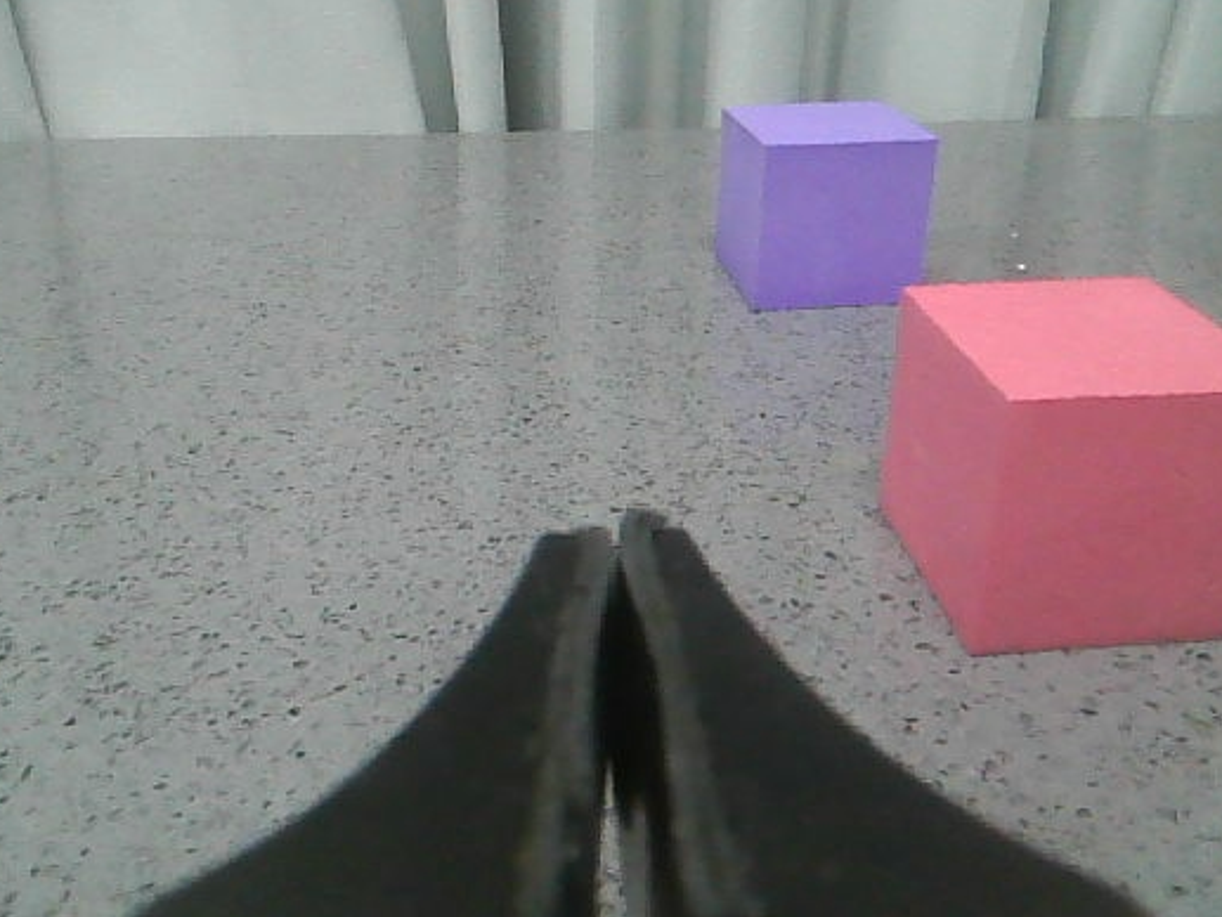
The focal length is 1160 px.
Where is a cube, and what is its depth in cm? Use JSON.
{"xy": [1093, 443], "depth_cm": 22.1}
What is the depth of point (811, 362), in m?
0.368
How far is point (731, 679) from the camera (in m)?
0.086
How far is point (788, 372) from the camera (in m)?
0.361
